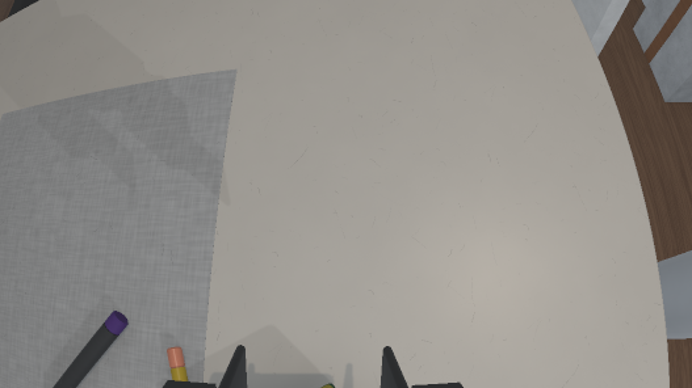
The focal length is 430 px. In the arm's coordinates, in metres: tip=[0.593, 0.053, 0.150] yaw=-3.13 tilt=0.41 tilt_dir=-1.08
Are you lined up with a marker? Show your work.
Marker: pixel (86, 361)
Where the gripper would land: (345, 356)
Offset right in the image ≈ -0.172 m
Offset up in the image ≈ -0.013 m
Image right, in the arm's axes = (cos(yaw), sin(yaw)) = (cos(-3.13), sin(-3.13)) = (-1.000, -0.012)
Image up, in the arm's axes = (-sin(yaw), cos(yaw)) = (0.012, -1.000)
Move = offset right * image right + offset up * image up = -0.172 * (-1.000, -0.012) + (-0.013) * (0.012, -1.000) = (0.172, 0.015) m
New position = tip + move = (0.593, 0.053) + (0.172, 0.015) = (0.765, 0.068) m
Length of the move = sqrt(0.172^2 + 0.015^2) = 0.173 m
Lined up (within 0.02 m)? 0.173 >= 0.02, so no
